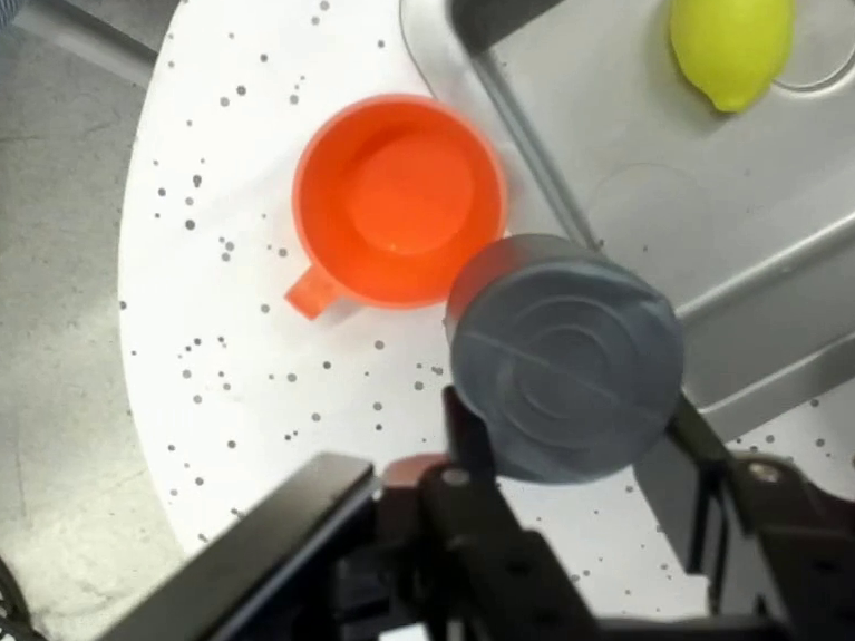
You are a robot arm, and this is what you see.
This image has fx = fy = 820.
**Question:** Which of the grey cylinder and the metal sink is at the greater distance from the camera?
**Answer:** The metal sink.

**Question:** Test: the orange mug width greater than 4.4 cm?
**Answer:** Yes.

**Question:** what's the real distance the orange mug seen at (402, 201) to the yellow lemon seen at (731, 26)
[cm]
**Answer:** Roughly 12.4 cm.

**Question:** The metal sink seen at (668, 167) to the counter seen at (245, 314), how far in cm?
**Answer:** Roughly 16.9 cm.

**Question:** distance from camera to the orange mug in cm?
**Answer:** Roughly 25.2 cm.

